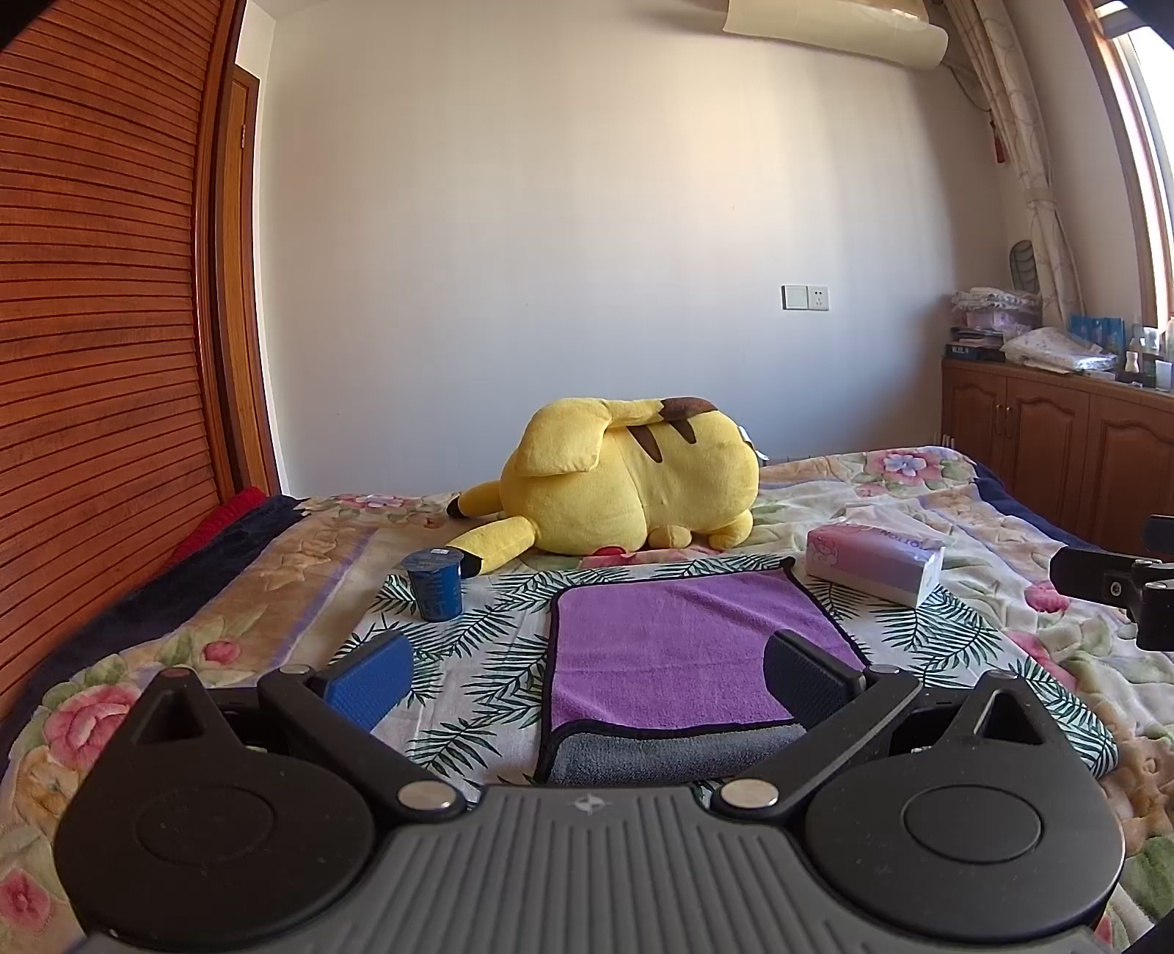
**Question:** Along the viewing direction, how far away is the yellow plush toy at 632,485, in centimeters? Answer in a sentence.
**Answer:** The camera is separated from the yellow plush toy at 632,485 by 74.3cm.

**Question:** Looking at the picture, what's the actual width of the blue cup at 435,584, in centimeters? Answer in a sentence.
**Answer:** The physical width of the blue cup at 435,584 comes out to 5.3cm.

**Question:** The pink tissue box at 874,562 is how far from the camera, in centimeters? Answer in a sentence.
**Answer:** From the lens, the pink tissue box at 874,562 is about 52.6cm away.

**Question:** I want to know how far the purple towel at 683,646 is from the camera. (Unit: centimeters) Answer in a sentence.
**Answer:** The depth of the purple towel at 683,646 is 47.5cm.

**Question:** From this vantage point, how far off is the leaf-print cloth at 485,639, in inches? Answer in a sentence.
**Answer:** The estimated depth of the leaf-print cloth at 485,639 from the camera is 20.3in.

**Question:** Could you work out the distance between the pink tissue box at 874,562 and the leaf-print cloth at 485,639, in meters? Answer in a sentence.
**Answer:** The actual distance between the pink tissue box at 874,562 and the leaf-print cloth at 485,639 is close to 0.410m.

